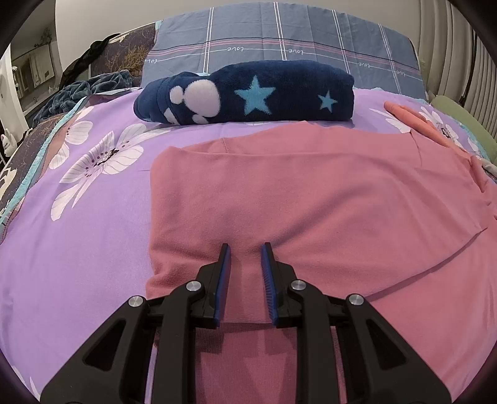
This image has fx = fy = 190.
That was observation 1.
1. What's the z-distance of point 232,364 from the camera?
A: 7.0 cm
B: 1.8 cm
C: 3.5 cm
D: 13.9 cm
A
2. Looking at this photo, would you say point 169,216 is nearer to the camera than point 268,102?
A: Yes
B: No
A
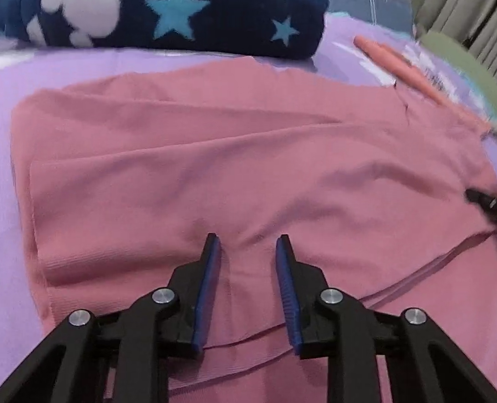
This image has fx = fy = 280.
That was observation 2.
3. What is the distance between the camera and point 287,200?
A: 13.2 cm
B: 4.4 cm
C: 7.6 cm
A
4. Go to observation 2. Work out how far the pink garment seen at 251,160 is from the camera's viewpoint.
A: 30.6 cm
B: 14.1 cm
B
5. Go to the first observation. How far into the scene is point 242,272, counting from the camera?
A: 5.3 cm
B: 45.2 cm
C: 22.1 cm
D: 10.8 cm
D
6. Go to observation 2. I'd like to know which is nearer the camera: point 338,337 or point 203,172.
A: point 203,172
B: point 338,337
B
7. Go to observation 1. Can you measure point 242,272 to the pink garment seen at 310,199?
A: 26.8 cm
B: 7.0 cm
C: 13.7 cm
B
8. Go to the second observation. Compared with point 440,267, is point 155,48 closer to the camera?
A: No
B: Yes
A
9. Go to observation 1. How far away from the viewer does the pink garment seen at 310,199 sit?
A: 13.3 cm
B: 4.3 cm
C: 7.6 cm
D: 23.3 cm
A
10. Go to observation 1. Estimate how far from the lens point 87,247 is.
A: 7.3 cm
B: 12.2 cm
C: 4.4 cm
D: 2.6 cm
B
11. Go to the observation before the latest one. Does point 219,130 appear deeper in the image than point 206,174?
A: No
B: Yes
B
